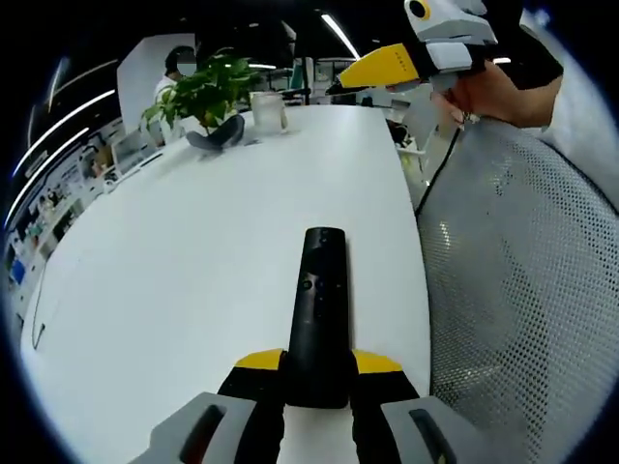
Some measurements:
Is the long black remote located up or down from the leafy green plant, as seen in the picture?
down
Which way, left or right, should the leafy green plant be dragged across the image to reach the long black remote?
right
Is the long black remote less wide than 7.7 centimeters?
yes
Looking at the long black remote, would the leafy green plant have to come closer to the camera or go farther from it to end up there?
closer
